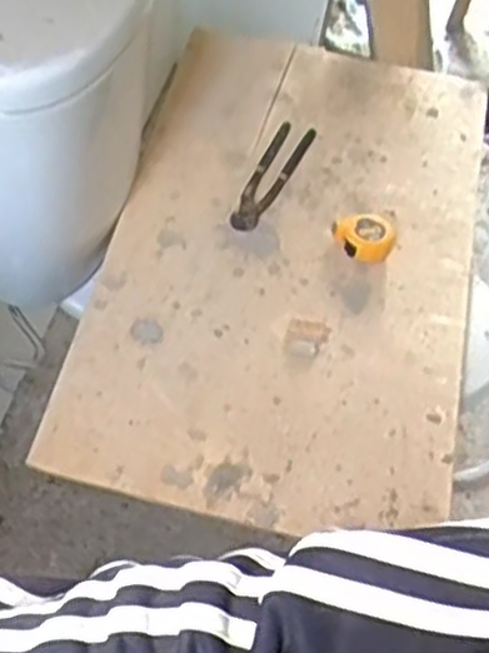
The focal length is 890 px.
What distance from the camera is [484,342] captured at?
46.46 inches

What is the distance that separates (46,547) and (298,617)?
45.39 inches

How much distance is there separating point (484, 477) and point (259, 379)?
660mm

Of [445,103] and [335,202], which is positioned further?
[445,103]

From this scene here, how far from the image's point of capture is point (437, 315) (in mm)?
1172

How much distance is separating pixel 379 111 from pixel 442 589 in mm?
1158

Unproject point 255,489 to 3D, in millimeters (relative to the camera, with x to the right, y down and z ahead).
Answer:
(13, 181, 974)

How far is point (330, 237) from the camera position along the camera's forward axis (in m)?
1.217

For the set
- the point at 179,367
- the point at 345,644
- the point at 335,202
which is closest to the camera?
the point at 345,644

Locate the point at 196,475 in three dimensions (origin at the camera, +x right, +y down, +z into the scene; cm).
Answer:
(-5.2, 16.5, 96.8)

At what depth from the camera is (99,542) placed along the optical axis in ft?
4.557

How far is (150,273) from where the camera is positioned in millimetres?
1141

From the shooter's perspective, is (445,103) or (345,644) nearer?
(345,644)

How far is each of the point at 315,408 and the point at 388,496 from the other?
0.135 metres

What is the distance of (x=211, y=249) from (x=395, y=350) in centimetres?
27.2

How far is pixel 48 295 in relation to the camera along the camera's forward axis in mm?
1203

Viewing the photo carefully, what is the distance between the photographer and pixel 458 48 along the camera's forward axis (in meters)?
2.225

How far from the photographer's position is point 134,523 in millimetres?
1397

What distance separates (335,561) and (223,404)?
71.6 cm

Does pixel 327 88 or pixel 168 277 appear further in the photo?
pixel 327 88

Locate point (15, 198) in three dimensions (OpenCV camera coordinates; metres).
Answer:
(-0.263, -0.146, 1.022)

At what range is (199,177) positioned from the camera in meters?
1.251

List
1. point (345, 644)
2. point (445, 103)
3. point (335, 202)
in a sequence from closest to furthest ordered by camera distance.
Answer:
point (345, 644), point (335, 202), point (445, 103)
